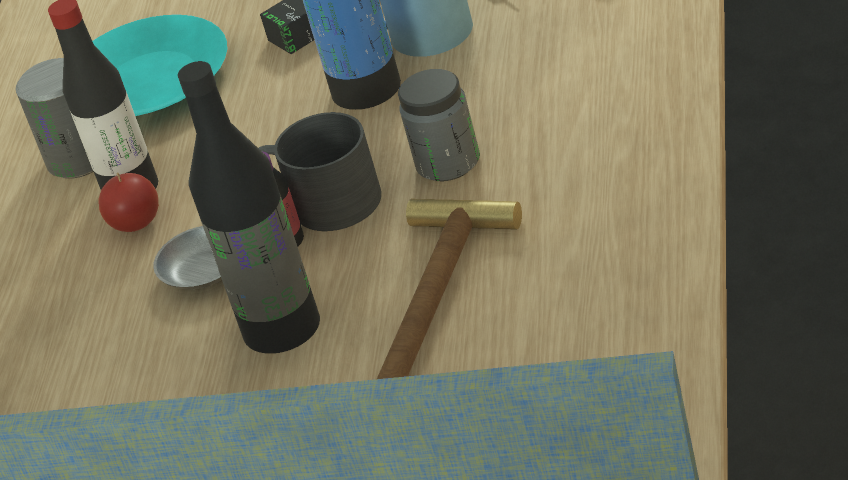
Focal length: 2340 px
(1) What distance separates the jar located at (438, 125) from pixel (658, 312) in feet?
Solution: About 1.0 feet apart.
(2) What's the distance from my viewpoint to the bottle located at (98, 101) in feet?
Solution: The bottle located at (98, 101) sits about 7.7 feet away.
(3) Need depth of pixel (311, 126) from the camera. [feet]
Solution: Close to 7.7 feet.
